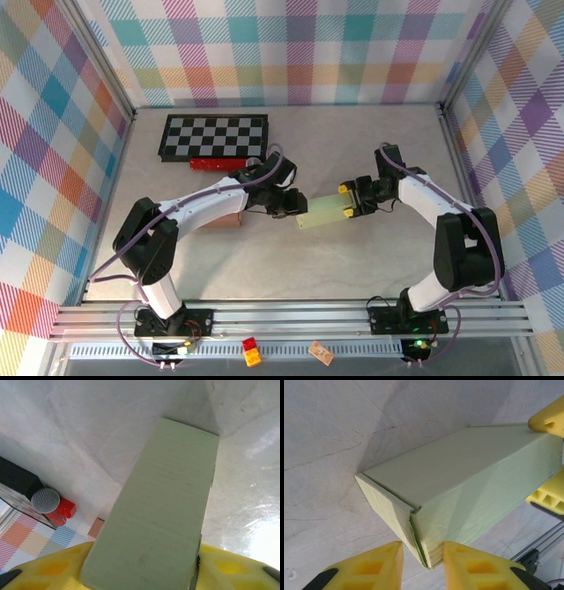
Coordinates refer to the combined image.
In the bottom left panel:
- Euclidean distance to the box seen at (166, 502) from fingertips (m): 0.031
